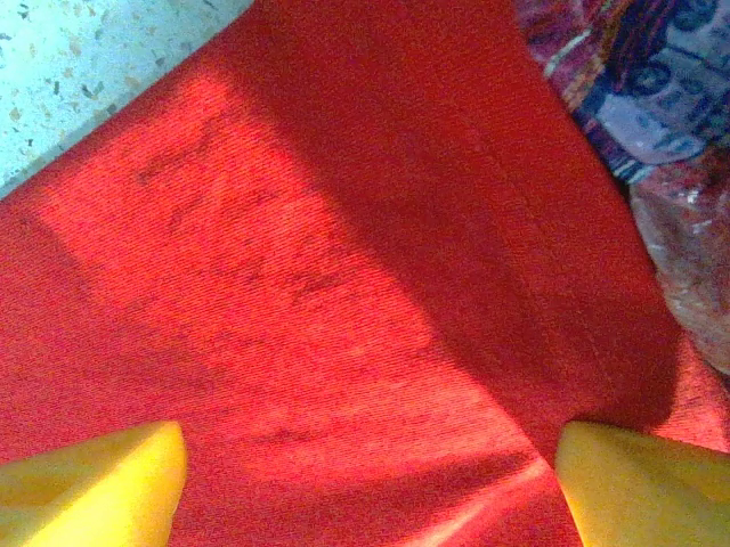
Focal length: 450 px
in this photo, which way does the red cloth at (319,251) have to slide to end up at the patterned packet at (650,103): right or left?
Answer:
right
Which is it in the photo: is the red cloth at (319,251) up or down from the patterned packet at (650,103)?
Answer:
down
